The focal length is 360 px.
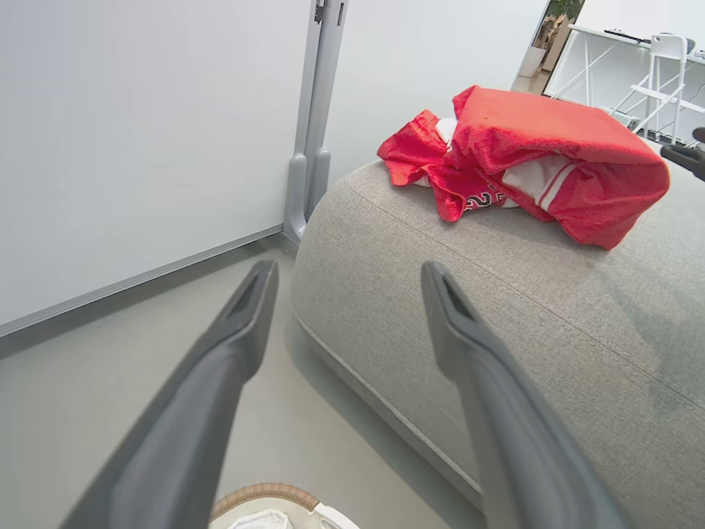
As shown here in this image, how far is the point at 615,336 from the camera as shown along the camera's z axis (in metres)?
0.301

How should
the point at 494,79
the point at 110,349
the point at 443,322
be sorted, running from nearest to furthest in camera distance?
the point at 443,322 < the point at 110,349 < the point at 494,79

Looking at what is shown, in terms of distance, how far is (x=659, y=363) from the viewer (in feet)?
0.940

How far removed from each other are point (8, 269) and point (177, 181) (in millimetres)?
245

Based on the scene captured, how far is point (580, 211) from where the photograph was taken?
34.0 centimetres

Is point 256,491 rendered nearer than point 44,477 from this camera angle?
Yes

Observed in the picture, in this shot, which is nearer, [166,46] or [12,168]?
[12,168]

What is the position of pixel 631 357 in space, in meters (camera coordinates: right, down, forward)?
(0.226, 0.075, 0.292)

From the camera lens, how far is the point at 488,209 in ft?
1.285

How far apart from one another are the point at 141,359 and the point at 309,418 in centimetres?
27.6

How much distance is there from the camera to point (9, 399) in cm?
45.0

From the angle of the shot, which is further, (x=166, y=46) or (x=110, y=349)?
(x=110, y=349)

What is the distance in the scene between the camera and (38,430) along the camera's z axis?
432 millimetres

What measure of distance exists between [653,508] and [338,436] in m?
0.358

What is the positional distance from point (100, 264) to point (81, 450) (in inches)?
9.98

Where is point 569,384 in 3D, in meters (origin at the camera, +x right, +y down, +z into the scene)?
(0.181, 0.100, 0.304)

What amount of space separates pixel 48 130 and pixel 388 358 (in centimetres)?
47.2

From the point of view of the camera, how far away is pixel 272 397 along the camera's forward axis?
1.790 feet

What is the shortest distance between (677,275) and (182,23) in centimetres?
62.3

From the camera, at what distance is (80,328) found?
1.830ft

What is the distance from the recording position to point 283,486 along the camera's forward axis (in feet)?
1.060

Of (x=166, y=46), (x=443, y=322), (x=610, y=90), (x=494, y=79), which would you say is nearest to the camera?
(x=443, y=322)

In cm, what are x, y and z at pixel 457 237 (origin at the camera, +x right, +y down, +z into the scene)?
(10.8, -2.8, 36.8)
